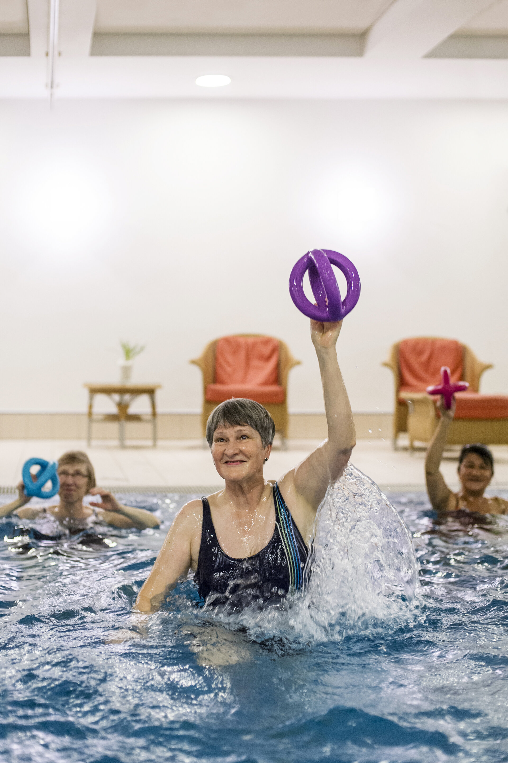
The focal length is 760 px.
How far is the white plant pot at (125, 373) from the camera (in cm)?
798.4
